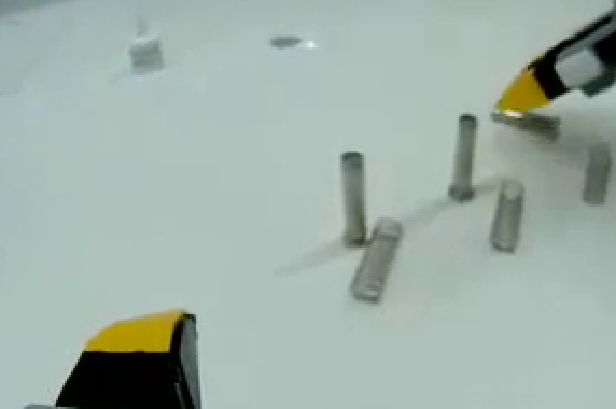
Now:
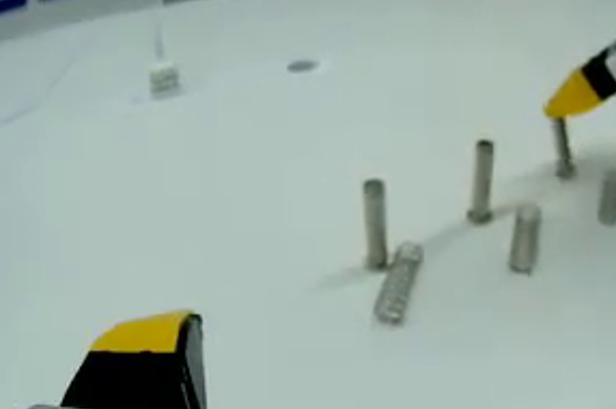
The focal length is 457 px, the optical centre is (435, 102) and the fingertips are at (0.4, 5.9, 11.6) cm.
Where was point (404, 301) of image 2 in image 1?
[383, 279]
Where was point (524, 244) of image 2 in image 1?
[507, 223]
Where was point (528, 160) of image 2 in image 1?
[512, 137]
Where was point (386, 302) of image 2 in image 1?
[365, 280]
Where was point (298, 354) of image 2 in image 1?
[275, 334]
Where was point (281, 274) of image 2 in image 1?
[258, 251]
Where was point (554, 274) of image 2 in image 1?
[538, 254]
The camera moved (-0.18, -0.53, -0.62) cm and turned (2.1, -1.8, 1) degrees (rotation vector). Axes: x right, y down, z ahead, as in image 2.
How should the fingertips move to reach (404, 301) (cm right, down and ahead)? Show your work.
In image 1: (383, 279)
Lens distortion: too large to triangulate
Depth by eye ≈ 22.6 cm
Right of the camera ≈ -1.7 cm
Down from the camera ≈ 10.6 cm
Offset = (right, down, depth) - fingertips = (-1.7, 10.6, 22.6) - (0.4, 5.9, 11.6) = (-2.1, 4.7, 11.0) cm
Between the fingers? no
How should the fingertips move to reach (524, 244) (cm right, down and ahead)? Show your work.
In image 1: (507, 223)
Lens distortion: small
Without the rotation = (507, 223) rotated by (-2.1, 1.8, -1) degrees = (525, 240)
Shift in y = 240 - 244 = -4 px, too small to triangulate
Depth by eye ≈ 26.4 cm
Right of the camera ≈ 5.4 cm
Down from the camera ≈ 8.6 cm
Offset = (right, down, depth) - fingertips = (5.4, 8.6, 26.4) - (0.4, 5.9, 11.6) = (5.0, 2.7, 14.8) cm
Between the fingers? no
